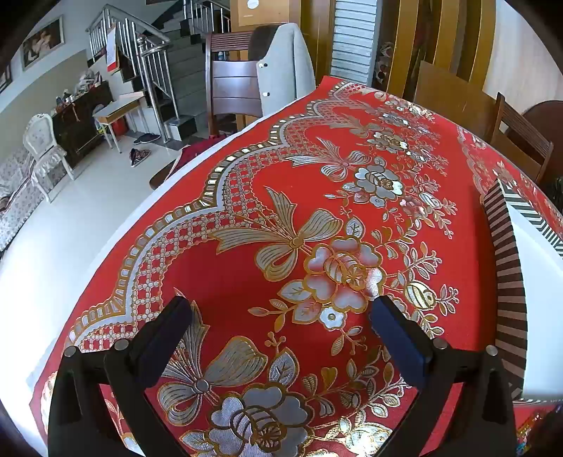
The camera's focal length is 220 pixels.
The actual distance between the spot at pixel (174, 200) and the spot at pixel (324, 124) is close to 20.5 centimeters.
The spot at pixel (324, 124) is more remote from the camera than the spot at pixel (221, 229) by 10.4 centimeters.
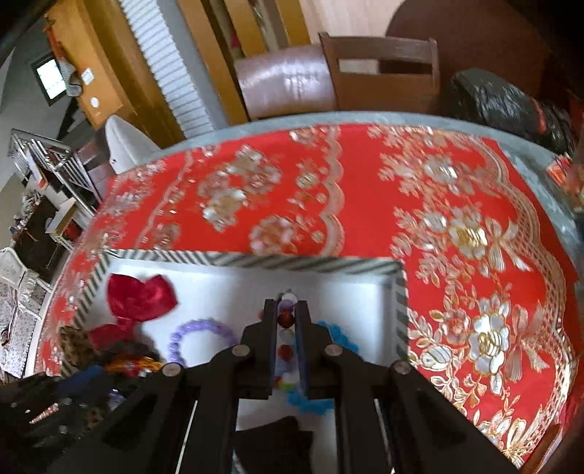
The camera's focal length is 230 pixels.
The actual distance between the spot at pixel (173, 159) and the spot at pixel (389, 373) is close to 47.6 centimeters.
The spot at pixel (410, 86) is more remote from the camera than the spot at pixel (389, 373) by 41.9 centimeters.
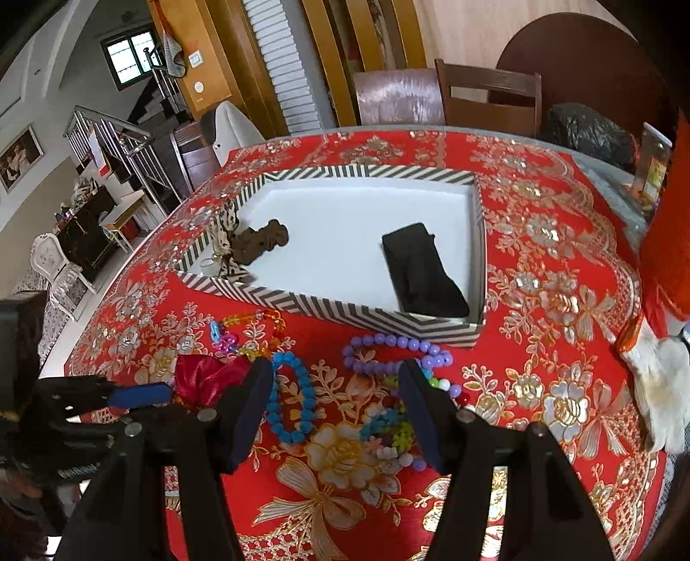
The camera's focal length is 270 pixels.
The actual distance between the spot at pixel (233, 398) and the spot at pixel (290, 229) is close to 27.8 centimeters.
